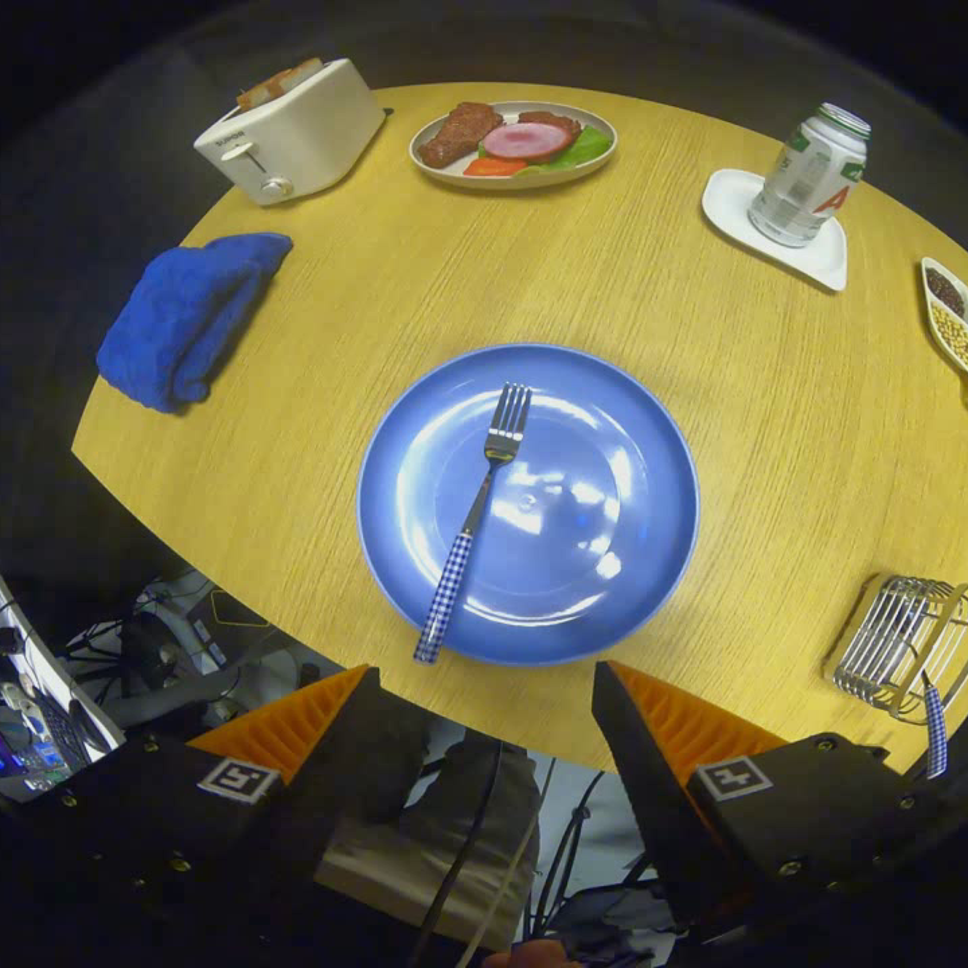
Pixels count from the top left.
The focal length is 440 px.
Input: What's the blue plate's width? I need it in centimeters.
Output: 20.3 centimeters
Input: How far from the blue plate at (x=584, y=542) is the blue cloth at (x=200, y=287)? I need it in centimeters.
Output: 38.0 centimeters
Input: What distance is the blue cloth from the camera at? I need it in centimeters.
Output: 26.4 centimeters
